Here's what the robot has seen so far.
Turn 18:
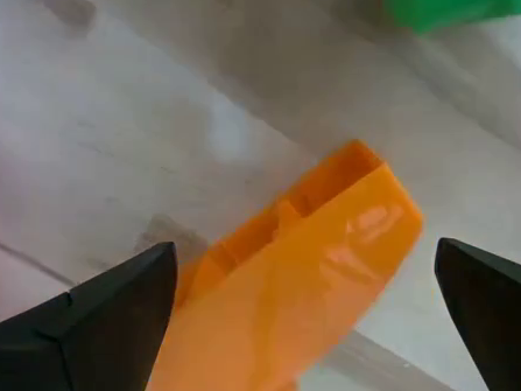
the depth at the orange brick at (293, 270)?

10.4 centimetres

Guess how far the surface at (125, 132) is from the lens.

12.5 centimetres

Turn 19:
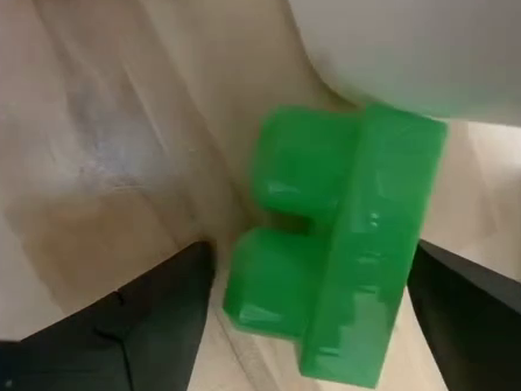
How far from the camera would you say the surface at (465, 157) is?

12.1 centimetres

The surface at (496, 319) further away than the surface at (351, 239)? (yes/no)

No

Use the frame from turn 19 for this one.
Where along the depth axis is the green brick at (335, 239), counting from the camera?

8.9 centimetres

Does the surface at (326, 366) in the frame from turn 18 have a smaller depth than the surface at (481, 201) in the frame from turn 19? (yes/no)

No

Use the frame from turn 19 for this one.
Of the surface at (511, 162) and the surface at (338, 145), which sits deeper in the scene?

The surface at (511, 162)

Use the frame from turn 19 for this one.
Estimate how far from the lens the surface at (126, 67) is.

10.3 centimetres

